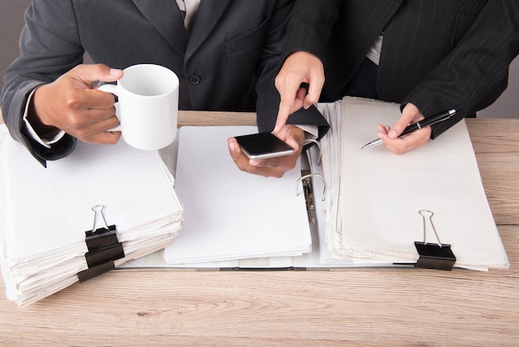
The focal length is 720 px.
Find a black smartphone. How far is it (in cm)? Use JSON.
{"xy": [263, 146], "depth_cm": 97.4}
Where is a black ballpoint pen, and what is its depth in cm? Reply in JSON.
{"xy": [419, 125], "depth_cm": 102.1}
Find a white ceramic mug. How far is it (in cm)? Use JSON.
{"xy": [147, 105], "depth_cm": 83.0}
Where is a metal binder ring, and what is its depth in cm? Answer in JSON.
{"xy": [308, 177], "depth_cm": 102.6}
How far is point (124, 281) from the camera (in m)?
0.908
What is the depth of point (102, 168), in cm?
95.0
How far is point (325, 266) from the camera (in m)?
0.943
